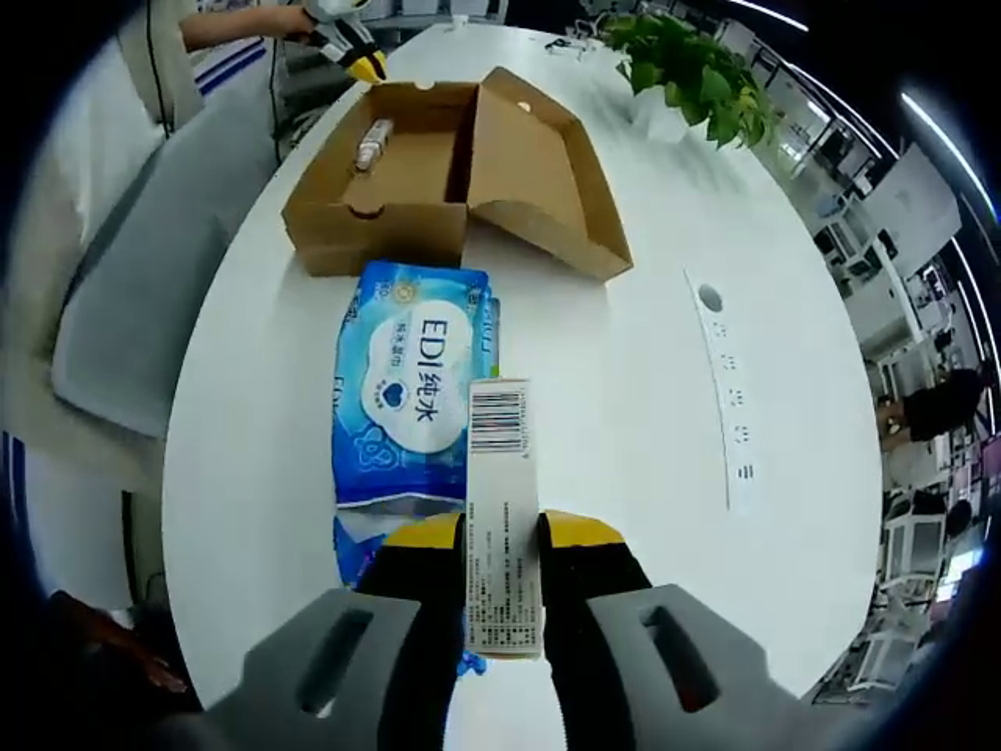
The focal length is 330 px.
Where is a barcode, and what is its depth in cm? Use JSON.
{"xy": [495, 413], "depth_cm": 13.9}
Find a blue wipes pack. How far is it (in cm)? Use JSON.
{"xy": [418, 329], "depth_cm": 23.1}
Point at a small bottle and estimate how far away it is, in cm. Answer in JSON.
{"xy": [373, 144], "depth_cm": 32.6}
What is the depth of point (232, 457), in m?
0.205
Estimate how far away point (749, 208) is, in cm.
48.1
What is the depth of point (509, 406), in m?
0.141
